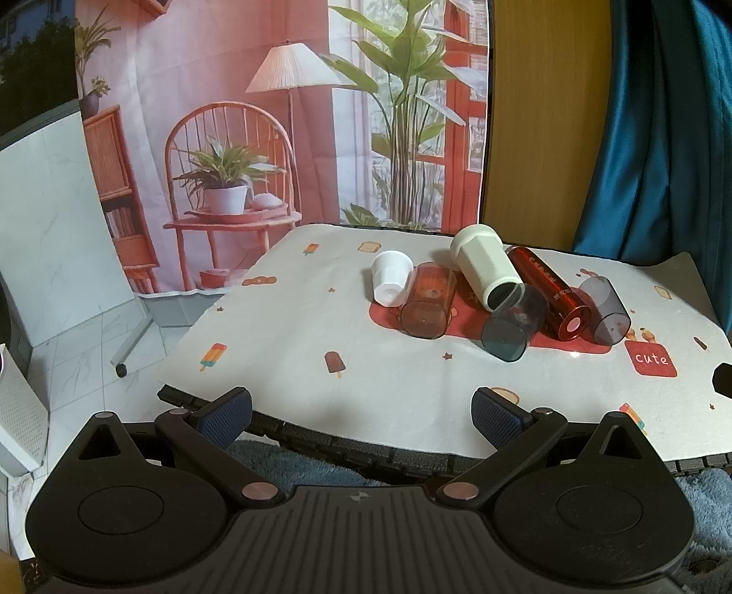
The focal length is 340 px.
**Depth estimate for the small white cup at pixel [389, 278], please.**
47.9 cm

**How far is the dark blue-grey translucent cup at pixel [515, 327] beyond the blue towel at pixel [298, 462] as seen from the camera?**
5.3 cm

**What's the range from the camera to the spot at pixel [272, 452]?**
32.3 cm

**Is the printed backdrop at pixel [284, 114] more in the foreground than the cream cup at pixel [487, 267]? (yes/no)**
no

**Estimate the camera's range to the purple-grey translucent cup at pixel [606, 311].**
39.0 cm

